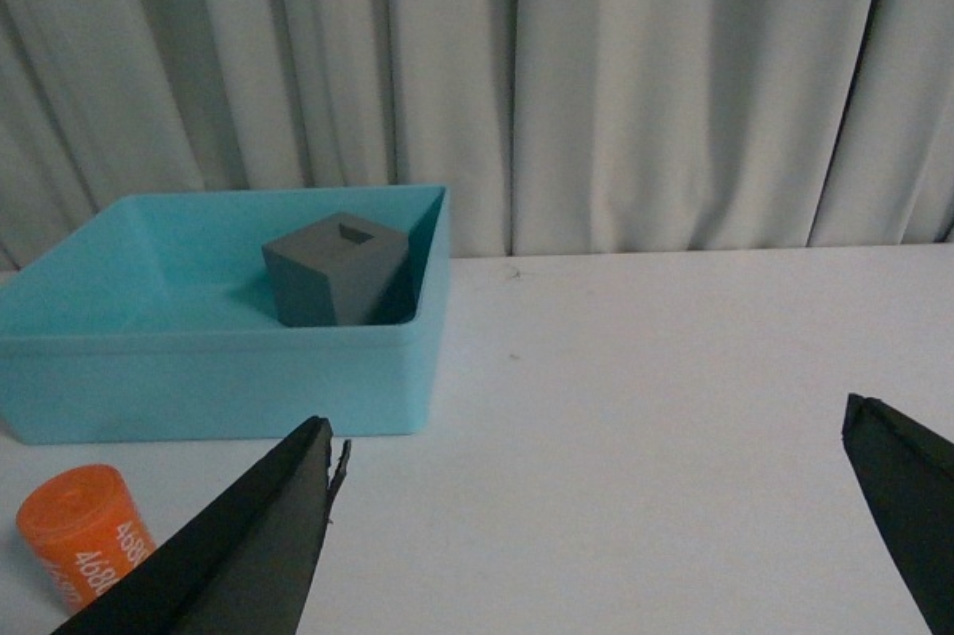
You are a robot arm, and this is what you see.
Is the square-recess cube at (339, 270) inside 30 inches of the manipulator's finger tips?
Yes.
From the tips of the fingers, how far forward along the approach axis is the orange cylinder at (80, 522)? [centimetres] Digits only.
13.0
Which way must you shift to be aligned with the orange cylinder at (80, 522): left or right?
left
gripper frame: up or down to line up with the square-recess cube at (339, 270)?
down
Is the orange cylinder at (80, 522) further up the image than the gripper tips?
No.
